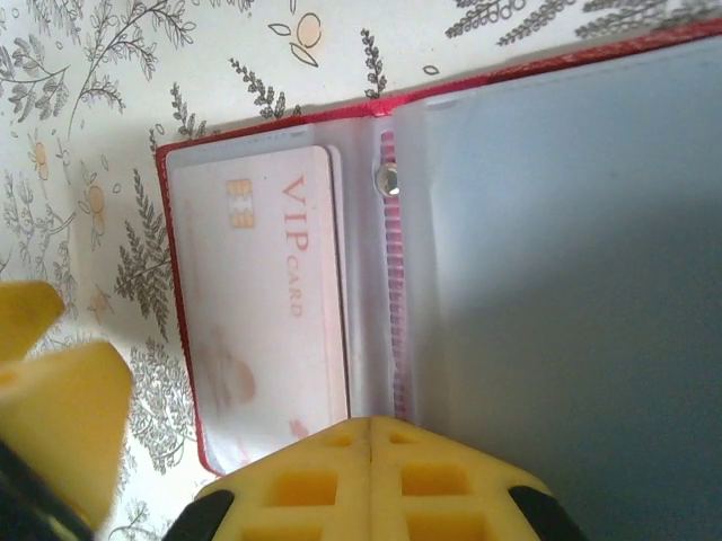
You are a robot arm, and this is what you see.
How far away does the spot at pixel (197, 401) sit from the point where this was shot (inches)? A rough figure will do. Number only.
5

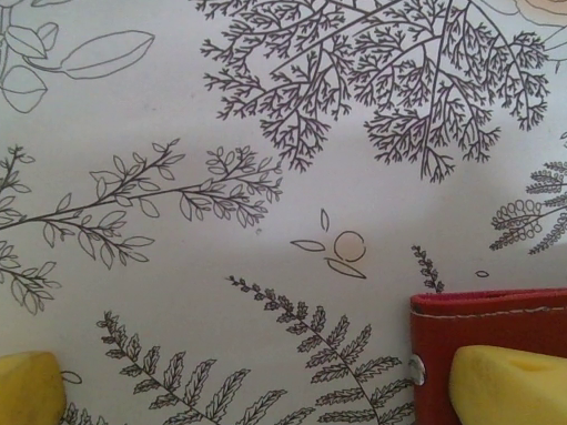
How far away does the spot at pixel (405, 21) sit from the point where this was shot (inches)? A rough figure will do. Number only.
4

